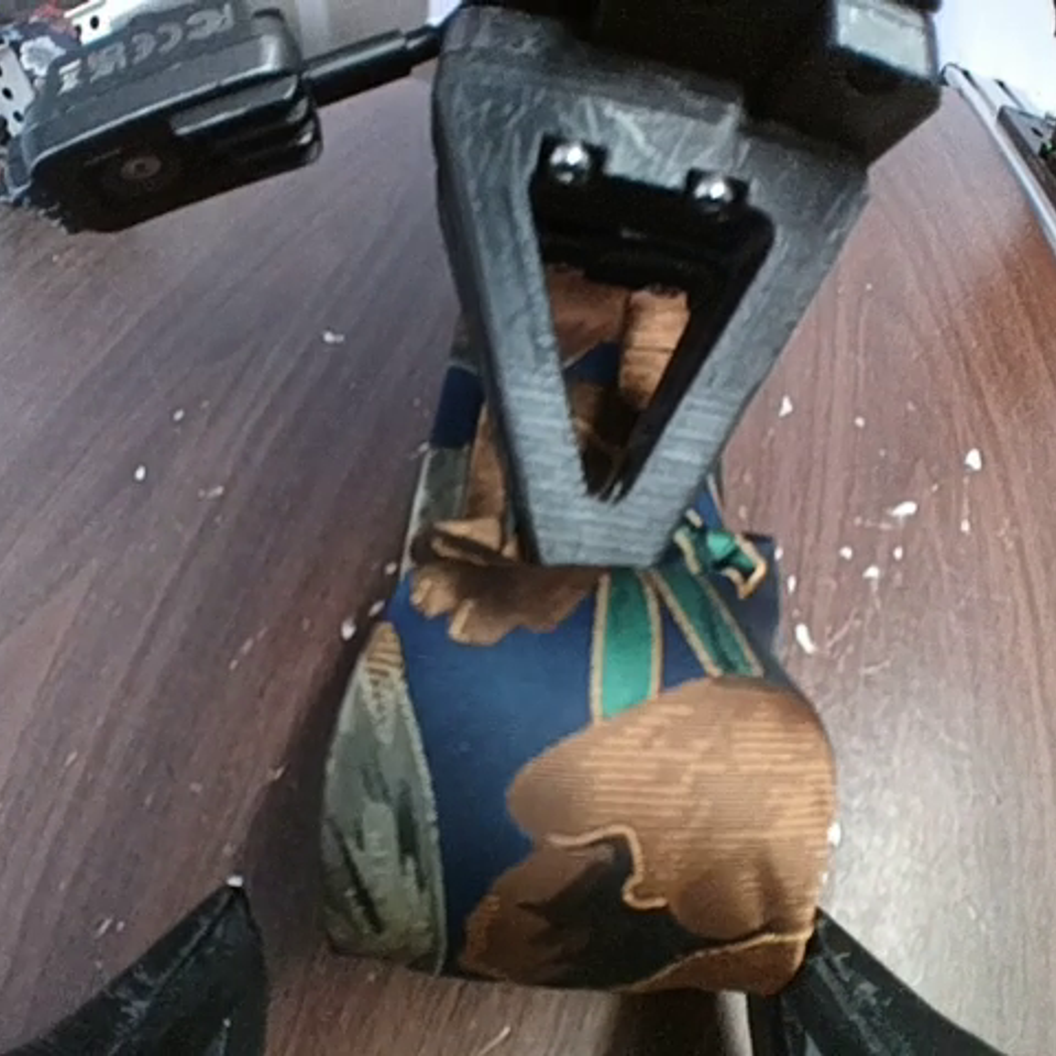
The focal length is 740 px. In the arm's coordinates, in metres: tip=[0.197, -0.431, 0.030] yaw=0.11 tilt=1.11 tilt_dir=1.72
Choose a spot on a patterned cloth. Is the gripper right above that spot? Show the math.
Patterned cloth: at (579, 793)
Going straight down, the gripper lands at: (505, 934)
Gap right in the picture ≈ 0.010 m
Gap up in the picture ≈ 0.010 m
Picture right, in the arm's axes = (cos(yaw), sin(yaw)) = (cos(0.11), sin(0.11)) = (0.994, 0.110)
Picture up, in the arm's axes = (-sin(yaw), cos(yaw)) = (-0.110, 0.994)
Move = gap right * picture right + gap up * picture up = 0.010 * (0.994, 0.110) + 0.010 * (-0.110, 0.994) = (0.009, 0.011) m
Goal = tip + move = (0.197, -0.431) + (0.009, 0.011) = (0.206, -0.420) m
Distance to move = sqrt(0.009^2 + 0.011^2) = 0.014 m
Lined up (within 0.02 m)? 0.014 < 0.02, so yes
